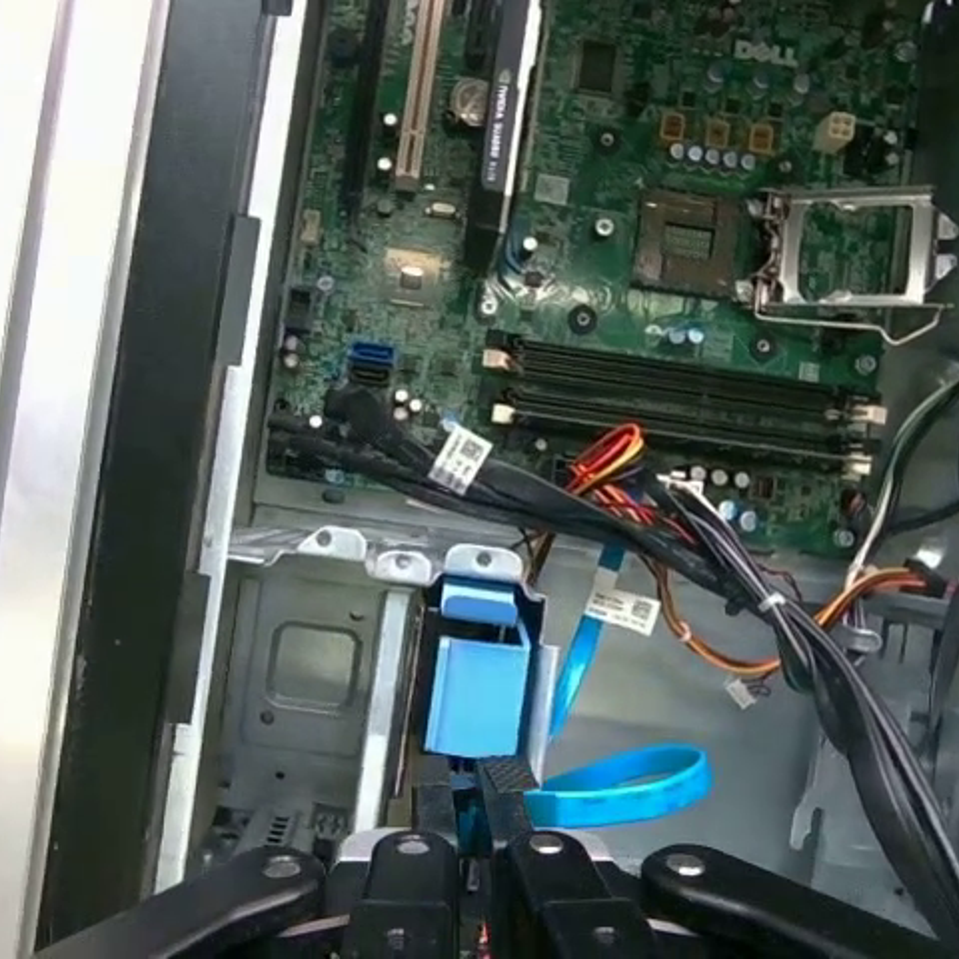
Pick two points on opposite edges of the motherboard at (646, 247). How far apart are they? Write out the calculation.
Physical span ≈ 24.1 cm
Endpoints: (303, 195), (901, 286)
Apparent span = √((901 − 303)² + (286 − 195)²) = 605 px
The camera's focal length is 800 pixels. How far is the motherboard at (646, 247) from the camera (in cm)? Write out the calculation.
Distance from the camera = focal length × physical span ÷ apparent span = 800 × 24.1 ÷ 605 = 31.9 cm
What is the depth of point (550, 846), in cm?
11.5
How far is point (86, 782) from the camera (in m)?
0.160
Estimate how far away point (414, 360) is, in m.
0.318
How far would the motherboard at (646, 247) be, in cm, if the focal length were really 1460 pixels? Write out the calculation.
Distance from the camera = focal length × physical span ÷ apparent span = 1460 × 24.1 ÷ 605 = 58.2 cm
